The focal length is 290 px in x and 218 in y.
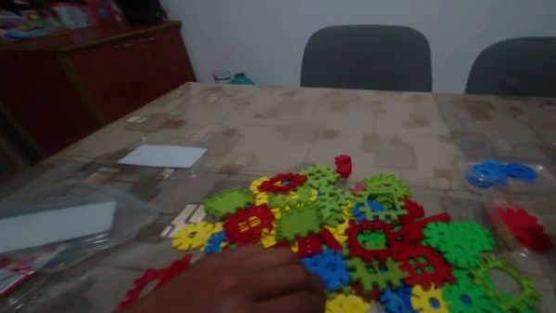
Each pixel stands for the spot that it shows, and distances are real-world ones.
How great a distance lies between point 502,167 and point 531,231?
0.452ft

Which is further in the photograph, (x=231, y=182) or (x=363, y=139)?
(x=363, y=139)

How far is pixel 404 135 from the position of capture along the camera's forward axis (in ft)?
1.64

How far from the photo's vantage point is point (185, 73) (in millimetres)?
1783

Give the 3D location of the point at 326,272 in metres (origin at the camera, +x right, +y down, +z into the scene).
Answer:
(0.049, 0.135, 0.299)

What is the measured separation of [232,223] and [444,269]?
0.754ft

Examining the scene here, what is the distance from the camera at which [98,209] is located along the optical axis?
1.396 ft

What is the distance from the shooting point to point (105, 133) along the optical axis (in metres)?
0.62

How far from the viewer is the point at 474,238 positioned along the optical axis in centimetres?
30.7

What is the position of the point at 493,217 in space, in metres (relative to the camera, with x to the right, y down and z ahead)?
(0.248, 0.094, 0.321)

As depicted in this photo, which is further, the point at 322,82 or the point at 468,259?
the point at 322,82

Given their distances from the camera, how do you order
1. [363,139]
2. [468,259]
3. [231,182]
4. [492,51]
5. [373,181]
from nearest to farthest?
[468,259] < [373,181] < [231,182] < [363,139] < [492,51]

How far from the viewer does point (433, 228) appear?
0.32 metres

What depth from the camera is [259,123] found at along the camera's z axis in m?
0.58

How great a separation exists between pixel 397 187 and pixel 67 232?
0.37m

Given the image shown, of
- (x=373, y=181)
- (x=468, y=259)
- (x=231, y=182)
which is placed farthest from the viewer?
(x=231, y=182)

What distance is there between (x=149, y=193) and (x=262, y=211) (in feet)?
0.52

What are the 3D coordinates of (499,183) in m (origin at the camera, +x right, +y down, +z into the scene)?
(0.299, 0.051, 0.364)

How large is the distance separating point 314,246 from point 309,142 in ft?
0.80

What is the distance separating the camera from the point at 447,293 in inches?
10.66

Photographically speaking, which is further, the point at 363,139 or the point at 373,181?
the point at 363,139

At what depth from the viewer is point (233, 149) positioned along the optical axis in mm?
521

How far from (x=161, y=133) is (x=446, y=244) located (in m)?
0.51
